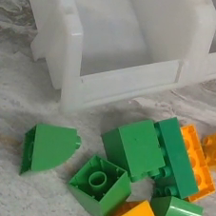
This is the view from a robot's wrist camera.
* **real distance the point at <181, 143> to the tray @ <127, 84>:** 2.6 inches
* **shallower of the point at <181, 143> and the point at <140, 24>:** The point at <181, 143>
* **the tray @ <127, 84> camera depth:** 11.3 inches
